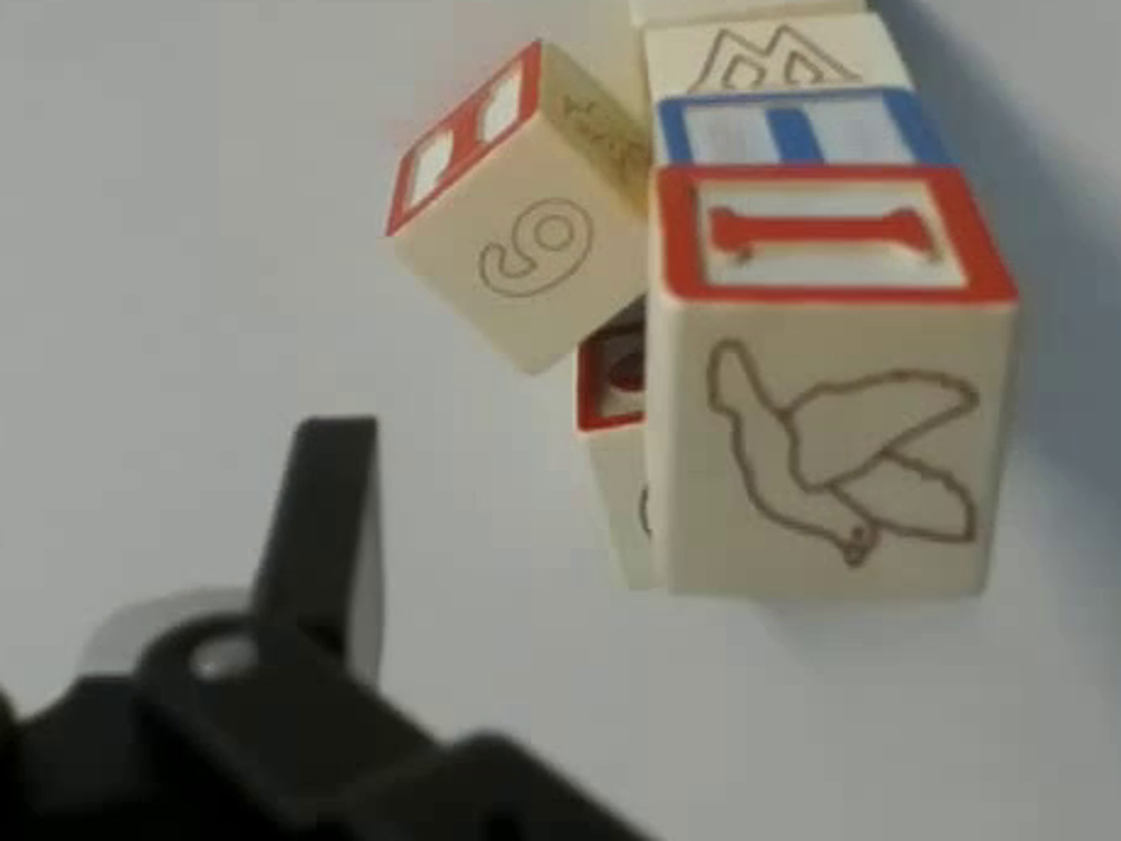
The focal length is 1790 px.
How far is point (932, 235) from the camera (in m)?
0.168
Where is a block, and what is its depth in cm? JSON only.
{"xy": [834, 301], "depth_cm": 15.8}
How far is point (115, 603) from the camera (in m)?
0.314
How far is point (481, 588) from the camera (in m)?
0.310
